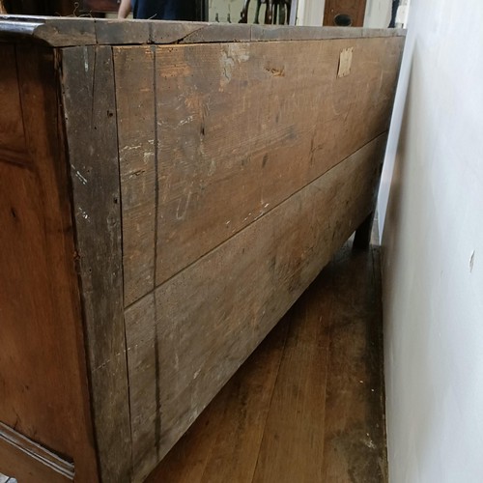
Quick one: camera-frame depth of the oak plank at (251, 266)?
about 1.55 meters

